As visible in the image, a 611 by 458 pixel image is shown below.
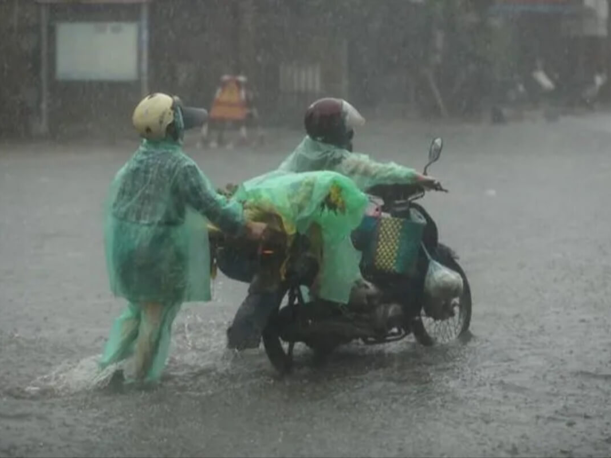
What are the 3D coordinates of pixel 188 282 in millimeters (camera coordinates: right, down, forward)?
(-578, 263, 6944)

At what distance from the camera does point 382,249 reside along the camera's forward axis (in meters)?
7.61

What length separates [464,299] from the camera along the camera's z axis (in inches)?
329

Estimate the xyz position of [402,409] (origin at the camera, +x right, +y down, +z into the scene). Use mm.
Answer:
(461, 853, 6675)

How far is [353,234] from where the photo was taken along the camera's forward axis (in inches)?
299

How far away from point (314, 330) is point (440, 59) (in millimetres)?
32031

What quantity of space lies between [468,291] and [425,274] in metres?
0.69

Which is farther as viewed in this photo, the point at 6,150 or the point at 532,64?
the point at 532,64

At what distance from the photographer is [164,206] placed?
6835 millimetres

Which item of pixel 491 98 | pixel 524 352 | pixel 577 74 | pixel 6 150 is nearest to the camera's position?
pixel 524 352

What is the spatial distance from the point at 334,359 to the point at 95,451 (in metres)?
2.10

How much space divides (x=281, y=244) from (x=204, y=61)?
2459 cm

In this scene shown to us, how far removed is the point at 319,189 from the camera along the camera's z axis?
7.08m

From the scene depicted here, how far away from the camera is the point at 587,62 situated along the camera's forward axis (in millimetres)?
50121

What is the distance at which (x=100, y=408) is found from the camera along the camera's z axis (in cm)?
669

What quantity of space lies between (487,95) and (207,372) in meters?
33.6

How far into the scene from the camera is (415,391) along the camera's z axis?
7038mm

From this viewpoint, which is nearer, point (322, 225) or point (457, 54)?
point (322, 225)

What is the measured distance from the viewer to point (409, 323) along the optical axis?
308 inches

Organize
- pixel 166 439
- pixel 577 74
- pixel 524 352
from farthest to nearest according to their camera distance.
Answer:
pixel 577 74
pixel 524 352
pixel 166 439

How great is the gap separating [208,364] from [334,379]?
751 millimetres

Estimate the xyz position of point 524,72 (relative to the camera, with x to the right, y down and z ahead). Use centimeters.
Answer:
(698, -498, 4478)

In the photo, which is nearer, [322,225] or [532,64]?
[322,225]
